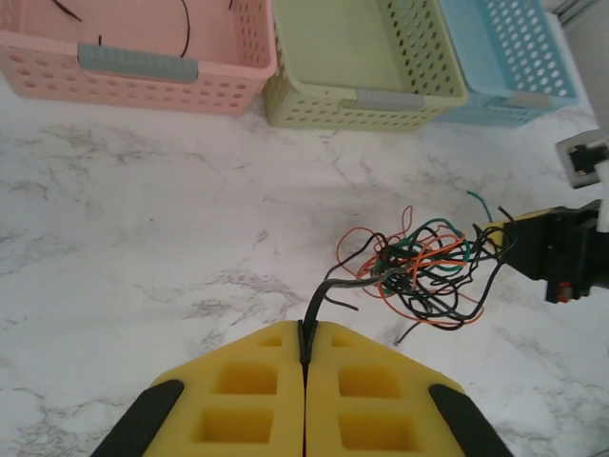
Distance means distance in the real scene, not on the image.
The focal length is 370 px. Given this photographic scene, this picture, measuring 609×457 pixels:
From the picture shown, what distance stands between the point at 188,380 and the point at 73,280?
0.873ft

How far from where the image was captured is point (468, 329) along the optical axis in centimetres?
40.9

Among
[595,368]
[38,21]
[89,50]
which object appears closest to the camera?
[89,50]

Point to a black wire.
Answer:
(311,307)

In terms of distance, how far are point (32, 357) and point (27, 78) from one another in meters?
0.21

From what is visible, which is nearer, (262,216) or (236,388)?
(236,388)

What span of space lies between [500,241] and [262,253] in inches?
8.71

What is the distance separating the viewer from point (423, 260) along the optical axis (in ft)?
1.02

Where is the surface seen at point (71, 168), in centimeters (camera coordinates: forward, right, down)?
(30.3, -19.0, -4.9)

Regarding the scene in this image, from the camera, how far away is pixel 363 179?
0.41m

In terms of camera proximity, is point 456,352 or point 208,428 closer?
point 208,428

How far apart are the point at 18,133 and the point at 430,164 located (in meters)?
0.42

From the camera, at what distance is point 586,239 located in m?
0.27

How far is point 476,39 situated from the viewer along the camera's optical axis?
1.889ft

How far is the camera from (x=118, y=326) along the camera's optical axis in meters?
0.28

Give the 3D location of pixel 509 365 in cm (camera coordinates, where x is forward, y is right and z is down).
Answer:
(41.7, 23.4, 15.5)

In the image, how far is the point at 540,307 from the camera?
0.46 meters

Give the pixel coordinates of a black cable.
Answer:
(328, 287)

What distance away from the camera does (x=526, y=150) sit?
1.793ft
